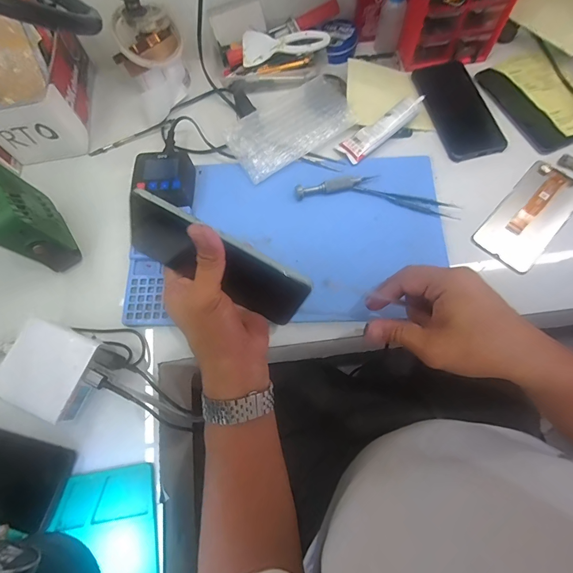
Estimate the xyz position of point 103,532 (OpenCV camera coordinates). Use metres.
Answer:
(-0.175, 0.236, 0.333)

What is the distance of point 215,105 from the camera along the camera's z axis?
510 millimetres

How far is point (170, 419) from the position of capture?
381 millimetres

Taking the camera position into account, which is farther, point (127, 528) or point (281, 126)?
point (281, 126)

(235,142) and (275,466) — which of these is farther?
(235,142)

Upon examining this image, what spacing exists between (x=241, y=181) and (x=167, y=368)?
0.824 ft

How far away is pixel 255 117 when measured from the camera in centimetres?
47.3

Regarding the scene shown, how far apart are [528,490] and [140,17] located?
650mm

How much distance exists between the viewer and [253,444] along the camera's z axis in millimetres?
310

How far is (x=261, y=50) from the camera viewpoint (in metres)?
0.513

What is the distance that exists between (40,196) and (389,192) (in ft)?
1.416

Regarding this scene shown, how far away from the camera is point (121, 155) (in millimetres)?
497

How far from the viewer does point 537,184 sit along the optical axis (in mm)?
448

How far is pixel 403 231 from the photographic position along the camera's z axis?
0.431 metres

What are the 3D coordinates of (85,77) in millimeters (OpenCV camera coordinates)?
(-300, -313, 521)

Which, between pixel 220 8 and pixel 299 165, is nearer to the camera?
pixel 299 165

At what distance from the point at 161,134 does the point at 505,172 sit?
0.478 m

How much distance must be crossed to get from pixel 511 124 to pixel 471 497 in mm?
470

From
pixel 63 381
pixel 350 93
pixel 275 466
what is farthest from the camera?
pixel 350 93

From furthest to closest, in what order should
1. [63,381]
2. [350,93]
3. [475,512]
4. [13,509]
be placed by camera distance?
[350,93] → [13,509] → [63,381] → [475,512]

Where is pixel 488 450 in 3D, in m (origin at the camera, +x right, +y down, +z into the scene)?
(0.194, 0.158, 0.335)

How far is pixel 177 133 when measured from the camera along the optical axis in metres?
0.502

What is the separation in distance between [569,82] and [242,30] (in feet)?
1.600
